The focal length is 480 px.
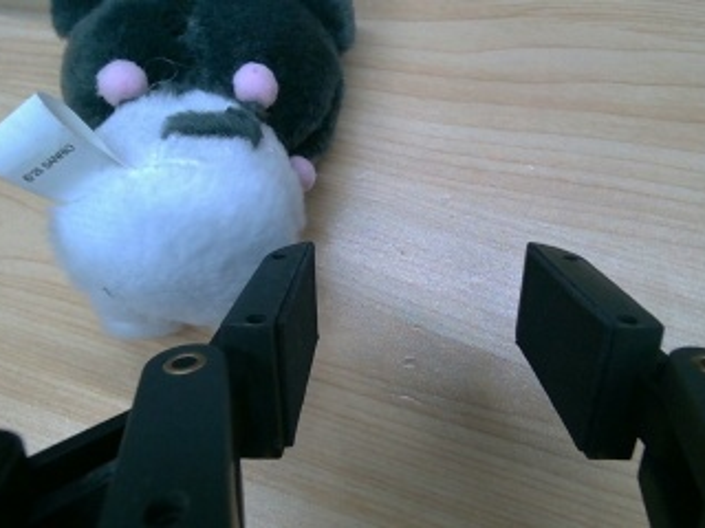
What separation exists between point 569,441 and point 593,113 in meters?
0.104

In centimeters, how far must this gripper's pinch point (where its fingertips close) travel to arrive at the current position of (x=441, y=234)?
3.3

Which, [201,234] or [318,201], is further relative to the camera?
[318,201]

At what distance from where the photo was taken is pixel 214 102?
10.7cm

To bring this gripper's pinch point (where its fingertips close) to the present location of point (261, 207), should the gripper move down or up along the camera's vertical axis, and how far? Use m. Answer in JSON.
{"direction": "up", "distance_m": 0.018}

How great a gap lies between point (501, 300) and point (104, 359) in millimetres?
109

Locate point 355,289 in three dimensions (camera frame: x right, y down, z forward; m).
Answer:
(0.001, 0.007, 0.135)

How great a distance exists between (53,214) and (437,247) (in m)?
0.093

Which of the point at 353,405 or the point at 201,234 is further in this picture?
the point at 353,405

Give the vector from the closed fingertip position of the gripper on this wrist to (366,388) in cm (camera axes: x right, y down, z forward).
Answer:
(-1.2, 2.6, 1.2)

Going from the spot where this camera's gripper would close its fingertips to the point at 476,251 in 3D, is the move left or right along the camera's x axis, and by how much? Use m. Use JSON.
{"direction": "right", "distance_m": 0.021}

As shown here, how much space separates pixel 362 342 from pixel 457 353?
25 millimetres

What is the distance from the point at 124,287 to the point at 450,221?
0.289ft

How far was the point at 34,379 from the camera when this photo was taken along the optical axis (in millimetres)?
132

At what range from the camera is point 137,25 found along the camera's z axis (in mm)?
114

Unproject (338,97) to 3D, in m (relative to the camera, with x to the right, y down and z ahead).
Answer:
(-0.004, -0.048, 0.138)

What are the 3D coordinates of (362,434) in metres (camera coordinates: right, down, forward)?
(0.003, 0.042, 0.119)

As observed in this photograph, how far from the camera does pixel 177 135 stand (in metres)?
0.096

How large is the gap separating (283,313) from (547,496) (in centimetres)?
8.2

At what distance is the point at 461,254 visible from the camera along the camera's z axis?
13.6 cm

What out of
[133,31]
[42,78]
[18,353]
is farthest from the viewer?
[42,78]

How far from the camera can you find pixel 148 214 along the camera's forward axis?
0.090 m

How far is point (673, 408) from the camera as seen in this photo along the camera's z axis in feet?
0.201

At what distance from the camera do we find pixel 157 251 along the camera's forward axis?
92mm

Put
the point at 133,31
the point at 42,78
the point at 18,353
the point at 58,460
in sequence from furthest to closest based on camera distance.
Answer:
the point at 42,78, the point at 18,353, the point at 133,31, the point at 58,460

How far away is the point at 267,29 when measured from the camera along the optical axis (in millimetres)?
119

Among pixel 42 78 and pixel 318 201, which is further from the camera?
pixel 42 78
